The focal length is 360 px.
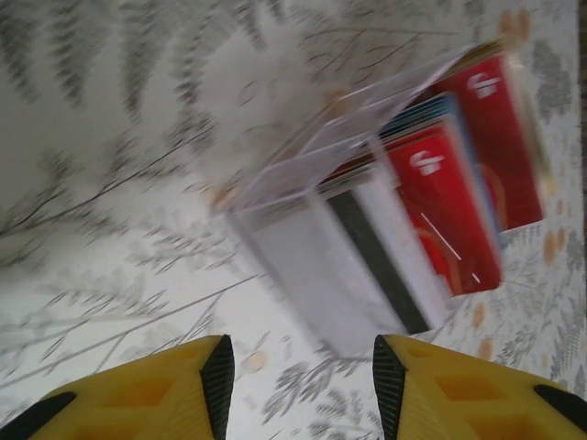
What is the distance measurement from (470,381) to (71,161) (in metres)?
0.129

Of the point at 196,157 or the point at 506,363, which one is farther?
the point at 506,363

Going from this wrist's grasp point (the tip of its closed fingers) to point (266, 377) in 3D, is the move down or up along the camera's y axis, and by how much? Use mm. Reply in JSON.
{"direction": "down", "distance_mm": 39}

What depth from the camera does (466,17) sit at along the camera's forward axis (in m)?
0.273

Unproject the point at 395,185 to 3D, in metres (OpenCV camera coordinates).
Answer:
(0.040, -0.014, 0.142)

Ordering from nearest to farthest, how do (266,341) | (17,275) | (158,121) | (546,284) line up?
(17,275) < (158,121) < (266,341) < (546,284)

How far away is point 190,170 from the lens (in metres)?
0.142

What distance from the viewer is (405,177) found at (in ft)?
0.462

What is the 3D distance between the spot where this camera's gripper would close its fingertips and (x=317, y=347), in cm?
10.0

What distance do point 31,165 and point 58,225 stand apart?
20mm

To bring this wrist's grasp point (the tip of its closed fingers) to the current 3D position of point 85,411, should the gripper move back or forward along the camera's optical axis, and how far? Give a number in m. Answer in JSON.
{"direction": "back", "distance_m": 0.036}

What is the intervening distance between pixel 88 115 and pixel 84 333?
0.242 ft

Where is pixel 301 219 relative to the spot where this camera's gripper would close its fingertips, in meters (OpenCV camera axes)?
(0.000, -0.035, 0.049)

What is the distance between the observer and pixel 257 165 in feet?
0.529

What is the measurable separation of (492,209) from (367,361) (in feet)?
0.373

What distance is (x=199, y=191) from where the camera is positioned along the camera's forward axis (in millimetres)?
145

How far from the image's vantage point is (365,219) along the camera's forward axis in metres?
0.139

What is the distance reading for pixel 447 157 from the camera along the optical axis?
0.135 meters

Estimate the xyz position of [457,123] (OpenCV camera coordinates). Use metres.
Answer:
(0.062, -0.038, 0.138)

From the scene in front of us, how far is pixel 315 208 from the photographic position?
0.458ft

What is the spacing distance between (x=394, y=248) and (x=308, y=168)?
0.048 meters

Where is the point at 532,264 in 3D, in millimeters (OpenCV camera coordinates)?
(248, 46, 373)

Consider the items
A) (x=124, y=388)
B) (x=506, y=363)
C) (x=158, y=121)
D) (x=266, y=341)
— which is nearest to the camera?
(x=124, y=388)

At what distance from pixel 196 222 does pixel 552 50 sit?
447 millimetres

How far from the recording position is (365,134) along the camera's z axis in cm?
14.0

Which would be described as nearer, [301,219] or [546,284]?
[301,219]

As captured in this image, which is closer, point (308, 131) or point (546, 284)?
point (308, 131)
